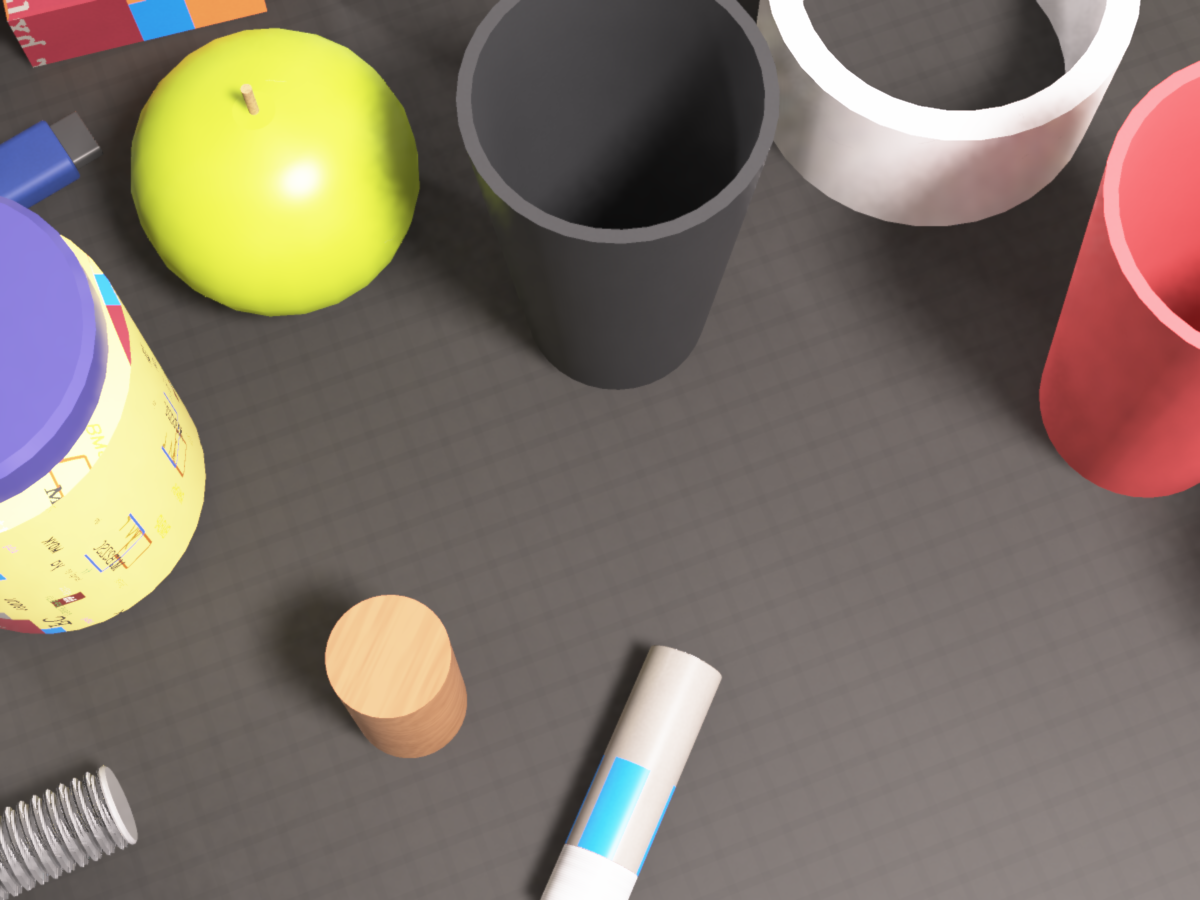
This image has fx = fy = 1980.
depth of the cylinder at (397, 675)
The cylinder at (397, 675) lies at roughly 0.425 meters from the camera.

I need the actual distance from the cup at (617, 159) to the spot at pixel (405, 13), not the on-screen one.
Between the cup at (617, 159) and the spot at pixel (405, 13), the distance is 0.092 meters.

Is the plug at (45, 159) nearer than 0.28 meters to the camera or not?
no

Verify: the cup at (617, 159) has smaller depth from the camera than the spot at pixel (1103, 197).
no

i need the depth for the spot at pixel (1179, 198)
From where the picture was taken, the spot at pixel (1179, 198) is about 0.448 meters away.

Estimate the real-world distance between the cylinder at (397, 675) and the plug at (45, 159).
The Euclidean distance from the cylinder at (397, 675) to the plug at (45, 159) measures 0.180 meters.

Checking: how far is the spot at pixel (1037, 156) from my camera right now?
The distance from the camera to the spot at pixel (1037, 156) is 0.488 meters.

At what distance from the camera does the spot at pixel (683, 787) appear?
Along the camera's viewing axis, the spot at pixel (683, 787) is 0.468 meters out.

